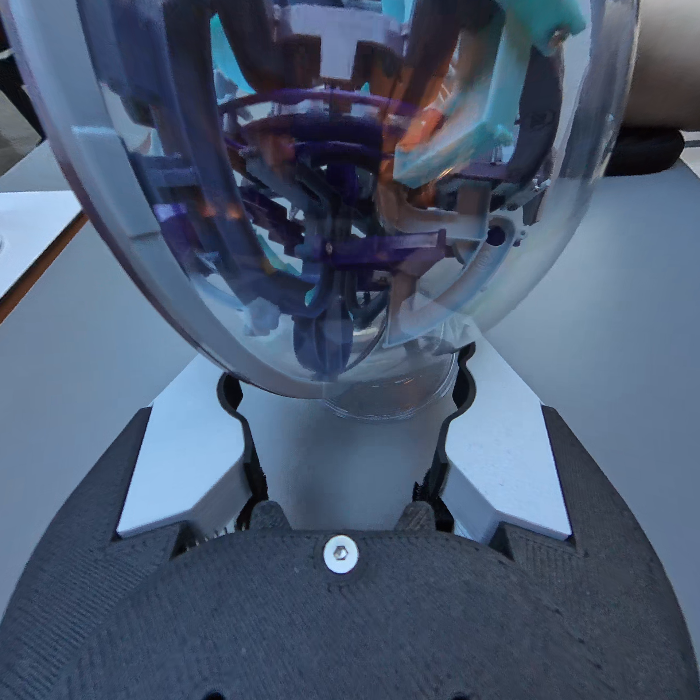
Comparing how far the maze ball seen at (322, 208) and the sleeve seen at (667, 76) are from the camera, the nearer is the maze ball.
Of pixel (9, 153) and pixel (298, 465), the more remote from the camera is pixel (9, 153).
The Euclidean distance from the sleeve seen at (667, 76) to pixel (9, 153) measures 372.9 cm.
